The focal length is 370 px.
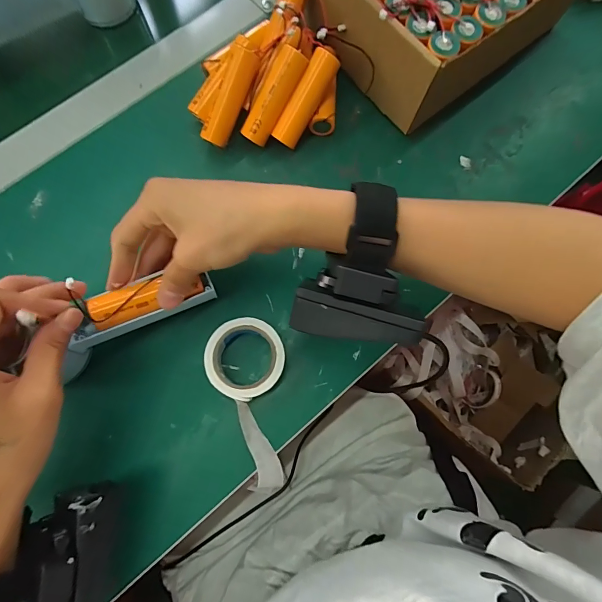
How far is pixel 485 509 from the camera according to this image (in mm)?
386

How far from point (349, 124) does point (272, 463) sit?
27.9 centimetres

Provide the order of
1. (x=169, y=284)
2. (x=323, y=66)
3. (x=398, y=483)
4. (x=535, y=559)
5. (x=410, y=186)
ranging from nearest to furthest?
(x=535, y=559), (x=169, y=284), (x=323, y=66), (x=410, y=186), (x=398, y=483)

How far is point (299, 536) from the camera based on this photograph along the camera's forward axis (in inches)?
13.14

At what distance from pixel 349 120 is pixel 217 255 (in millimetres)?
196

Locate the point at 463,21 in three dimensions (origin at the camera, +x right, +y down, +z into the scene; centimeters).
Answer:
(11.2, -19.3, 25.5)

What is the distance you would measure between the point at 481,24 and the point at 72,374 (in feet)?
1.230

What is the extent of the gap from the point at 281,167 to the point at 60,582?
300 mm

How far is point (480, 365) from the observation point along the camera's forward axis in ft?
2.445

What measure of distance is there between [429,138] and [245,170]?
0.530 feet

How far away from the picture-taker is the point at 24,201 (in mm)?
297

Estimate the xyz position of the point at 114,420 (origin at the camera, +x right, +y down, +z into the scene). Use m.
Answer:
(-0.135, 0.086, 0.266)

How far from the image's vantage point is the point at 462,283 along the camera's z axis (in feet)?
0.662

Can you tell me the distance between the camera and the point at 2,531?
178 millimetres

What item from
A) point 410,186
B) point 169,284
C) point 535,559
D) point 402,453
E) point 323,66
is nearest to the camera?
point 535,559

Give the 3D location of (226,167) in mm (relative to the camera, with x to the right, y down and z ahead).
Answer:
(-61, -110, 304)

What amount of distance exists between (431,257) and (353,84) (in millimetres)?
213

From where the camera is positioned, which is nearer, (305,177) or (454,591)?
(454,591)

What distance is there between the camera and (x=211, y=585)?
359mm

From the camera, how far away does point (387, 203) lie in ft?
0.618

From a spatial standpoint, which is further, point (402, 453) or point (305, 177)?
point (402, 453)

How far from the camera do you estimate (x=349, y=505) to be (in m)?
0.351

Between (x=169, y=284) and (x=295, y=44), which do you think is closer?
(x=169, y=284)
